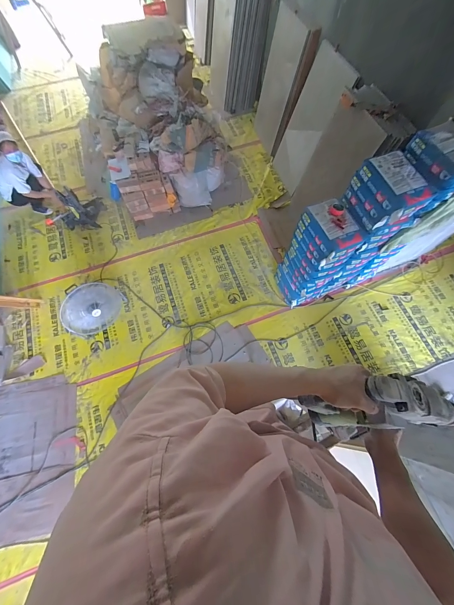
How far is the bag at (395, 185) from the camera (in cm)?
143.5
